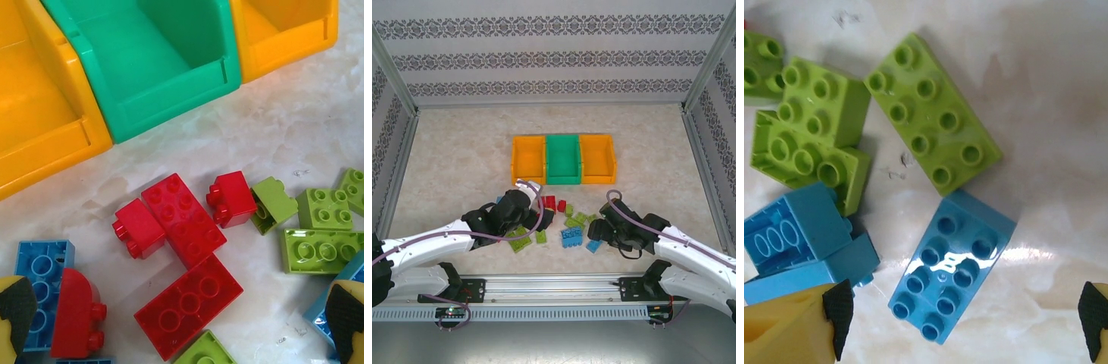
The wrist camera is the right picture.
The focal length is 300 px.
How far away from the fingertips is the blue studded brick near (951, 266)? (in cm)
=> around 3.3 cm
